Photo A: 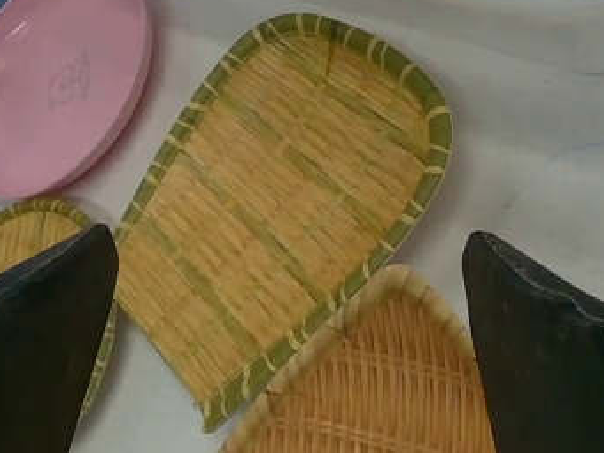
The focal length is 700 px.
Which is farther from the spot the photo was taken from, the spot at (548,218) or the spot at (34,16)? spot at (34,16)
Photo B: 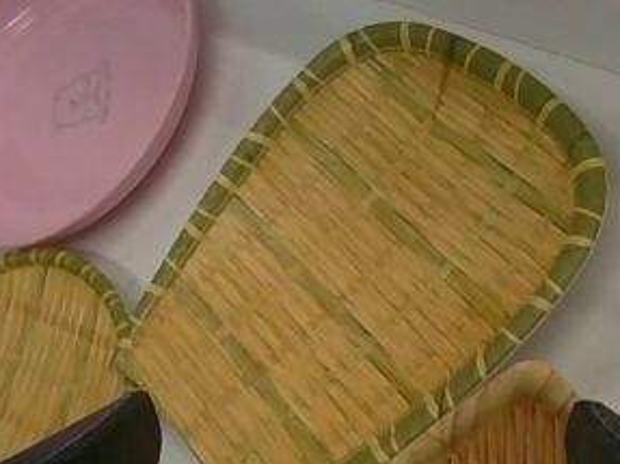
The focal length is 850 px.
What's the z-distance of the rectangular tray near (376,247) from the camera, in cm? 36.9
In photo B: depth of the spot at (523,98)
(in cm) 33.4
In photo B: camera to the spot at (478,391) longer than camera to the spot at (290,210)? no
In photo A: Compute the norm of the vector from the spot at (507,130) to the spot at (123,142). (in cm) 26.8
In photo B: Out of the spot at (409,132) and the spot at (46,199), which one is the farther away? spot at (46,199)
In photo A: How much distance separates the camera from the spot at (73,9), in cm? 55.3
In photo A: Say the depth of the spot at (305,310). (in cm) 34.8
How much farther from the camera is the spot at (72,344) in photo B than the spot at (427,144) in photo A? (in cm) 9.8
